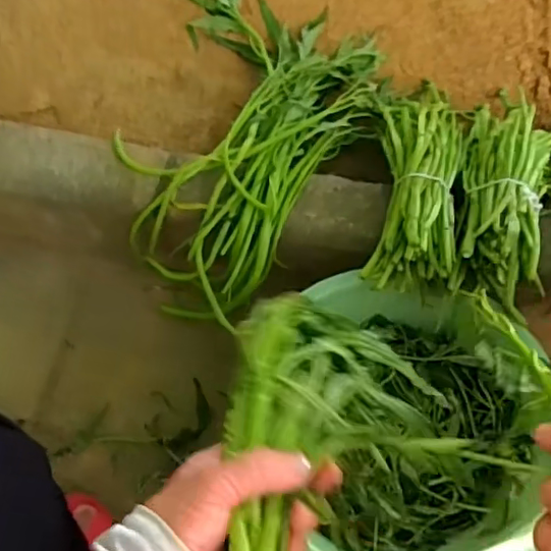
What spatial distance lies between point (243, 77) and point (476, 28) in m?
0.381

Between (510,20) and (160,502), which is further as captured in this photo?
(510,20)

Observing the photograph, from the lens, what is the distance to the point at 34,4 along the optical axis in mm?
947

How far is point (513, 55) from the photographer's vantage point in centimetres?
93.1

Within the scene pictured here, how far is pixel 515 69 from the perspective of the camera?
914 mm

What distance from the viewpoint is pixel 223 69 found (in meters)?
0.902

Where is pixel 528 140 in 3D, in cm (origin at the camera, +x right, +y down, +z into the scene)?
(29.5, -15.8, 70.2)

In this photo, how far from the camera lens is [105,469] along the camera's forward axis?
2.417 feet

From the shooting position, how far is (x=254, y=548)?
0.331m

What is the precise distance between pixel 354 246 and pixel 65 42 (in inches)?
22.19

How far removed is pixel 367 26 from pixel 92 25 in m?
0.434

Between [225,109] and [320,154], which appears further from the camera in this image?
[225,109]

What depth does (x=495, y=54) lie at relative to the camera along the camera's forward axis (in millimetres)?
925

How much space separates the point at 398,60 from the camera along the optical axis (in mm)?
906

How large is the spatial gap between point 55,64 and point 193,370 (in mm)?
506

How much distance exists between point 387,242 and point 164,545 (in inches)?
16.92

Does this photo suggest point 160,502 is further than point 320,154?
No

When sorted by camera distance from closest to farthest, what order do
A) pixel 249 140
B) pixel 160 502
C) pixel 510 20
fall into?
pixel 160 502 < pixel 249 140 < pixel 510 20

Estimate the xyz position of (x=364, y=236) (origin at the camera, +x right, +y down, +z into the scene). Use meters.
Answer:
(0.106, -0.046, 0.721)

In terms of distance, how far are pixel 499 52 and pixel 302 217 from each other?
46.8cm

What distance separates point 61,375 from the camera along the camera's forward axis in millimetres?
786

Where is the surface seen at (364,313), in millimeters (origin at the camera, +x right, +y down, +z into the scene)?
(113, 48, 773)

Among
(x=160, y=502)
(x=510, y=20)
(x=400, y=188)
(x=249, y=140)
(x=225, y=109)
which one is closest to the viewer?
(x=160, y=502)
